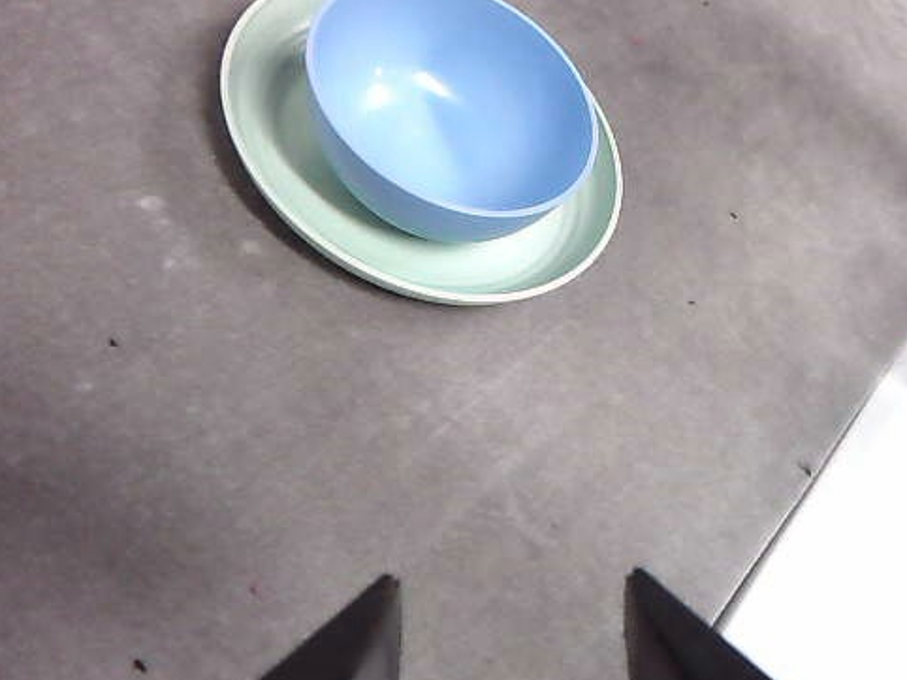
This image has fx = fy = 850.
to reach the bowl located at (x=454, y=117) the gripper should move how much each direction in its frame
left by 34 mm; up by 49 mm; forward by 364 mm
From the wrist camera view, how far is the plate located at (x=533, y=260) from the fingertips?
319 mm
